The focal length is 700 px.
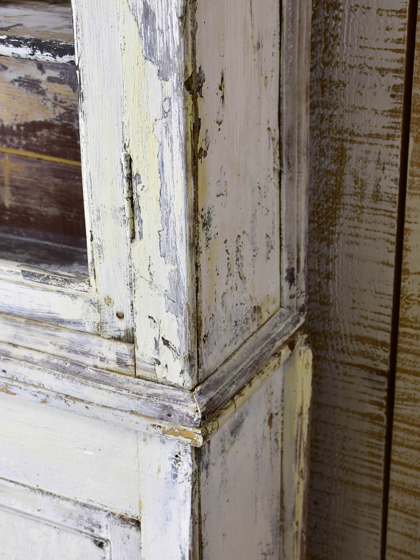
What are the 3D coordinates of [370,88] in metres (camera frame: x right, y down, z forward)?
(0.17, -0.20, 0.72)

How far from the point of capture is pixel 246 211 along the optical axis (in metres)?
0.62

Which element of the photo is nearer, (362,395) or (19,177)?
(19,177)

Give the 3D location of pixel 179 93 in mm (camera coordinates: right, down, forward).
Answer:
(-22, -133, 501)

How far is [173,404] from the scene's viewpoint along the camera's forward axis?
1.89ft

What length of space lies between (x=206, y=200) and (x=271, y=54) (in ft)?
0.55

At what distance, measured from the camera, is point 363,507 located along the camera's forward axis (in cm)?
88

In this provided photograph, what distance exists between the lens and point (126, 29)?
505 mm

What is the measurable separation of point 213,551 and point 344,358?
292 mm

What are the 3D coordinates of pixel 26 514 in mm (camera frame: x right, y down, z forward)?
(-182, 234, 706)

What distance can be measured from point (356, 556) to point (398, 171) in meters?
0.50

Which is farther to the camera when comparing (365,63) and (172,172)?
(365,63)

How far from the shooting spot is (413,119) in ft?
2.35

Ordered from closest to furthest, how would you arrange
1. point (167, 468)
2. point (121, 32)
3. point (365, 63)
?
point (121, 32) < point (167, 468) < point (365, 63)

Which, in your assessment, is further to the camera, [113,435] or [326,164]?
[326,164]

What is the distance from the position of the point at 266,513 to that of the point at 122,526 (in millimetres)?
179

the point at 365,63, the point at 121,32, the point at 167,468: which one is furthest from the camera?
the point at 365,63

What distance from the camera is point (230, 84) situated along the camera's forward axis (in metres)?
0.56

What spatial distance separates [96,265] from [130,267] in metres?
0.04

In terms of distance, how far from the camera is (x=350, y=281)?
31.6 inches

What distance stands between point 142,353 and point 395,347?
0.35 m

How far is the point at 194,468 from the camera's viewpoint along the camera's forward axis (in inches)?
23.3

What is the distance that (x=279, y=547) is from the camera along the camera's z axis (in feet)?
2.65
